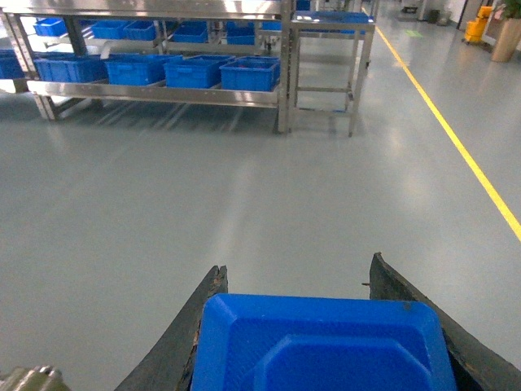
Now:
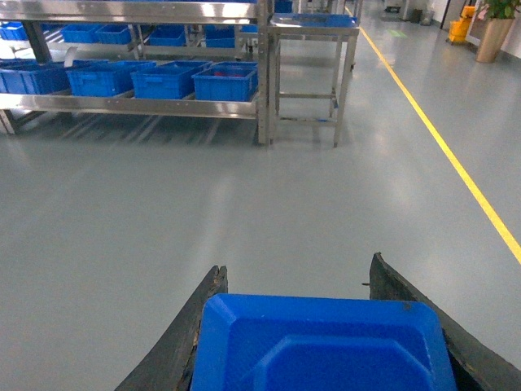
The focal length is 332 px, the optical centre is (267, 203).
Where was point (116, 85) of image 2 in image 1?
[149, 76]
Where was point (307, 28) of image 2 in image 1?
[326, 23]
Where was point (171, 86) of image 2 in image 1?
[199, 77]
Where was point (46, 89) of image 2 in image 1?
[87, 78]
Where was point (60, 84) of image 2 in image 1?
[99, 73]
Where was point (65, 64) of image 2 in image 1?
[102, 56]
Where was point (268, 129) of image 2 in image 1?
[287, 118]
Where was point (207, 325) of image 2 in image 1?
on the gripper
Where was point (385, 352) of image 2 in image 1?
on the gripper
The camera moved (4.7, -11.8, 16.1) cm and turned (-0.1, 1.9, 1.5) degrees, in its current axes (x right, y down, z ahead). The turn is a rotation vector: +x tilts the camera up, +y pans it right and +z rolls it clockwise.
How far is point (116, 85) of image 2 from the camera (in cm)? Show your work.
In image 1: (149, 76)
Lens distortion: small
With the camera's turn undone = (149, 76) rotated by (0.1, -1.9, -1.5) degrees = (133, 77)
Parallax in x = 133 − 116 = 17 px
Pixels from centre = 133 − 267 = -134 px
Depth = (focal length × move right − pixels from centre × move ahead) / parallax = (332 × 4.7 − (-134) × 16.1) / 17 = (1560.4 − (-2157.4)) / 17 = 3717.8 / 17 = 218.7 cm
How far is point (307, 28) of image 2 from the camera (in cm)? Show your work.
In image 1: (326, 23)
Lens distortion: small
With the camera's turn undone = (326, 23) rotated by (0.1, -1.9, -1.5) degrees = (310, 22)
Parallax in y = 22 − 28 = -6 px, too small to triangulate
Depth ≈ 192.3 cm
